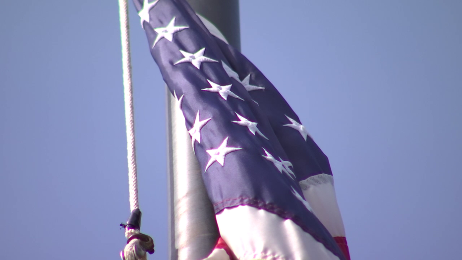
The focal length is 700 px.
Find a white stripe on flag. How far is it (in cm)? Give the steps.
Pixel: (324, 202)
Opposite edges: (312, 176), (339, 236)
Apparent size = √((339 − 312)² + (236 − 176)²) = 66 px
True size ≈ 8.6 cm
Depth = focal length × true size / apparent size = 700 × 8.6 / 66 = 91.2 cm
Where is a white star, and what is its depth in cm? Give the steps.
Pixel: (195, 58)
Opposite edges: (173, 64), (217, 61)
Apparent size = √((217 − 173)² + (64 − 61)²) = 44 px
True size ≈ 5.6 cm
Depth = focal length × true size / apparent size = 700 × 5.6 / 44 = 89.1 cm
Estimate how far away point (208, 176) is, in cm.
80.6
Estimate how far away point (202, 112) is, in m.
0.840
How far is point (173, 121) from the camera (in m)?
0.924
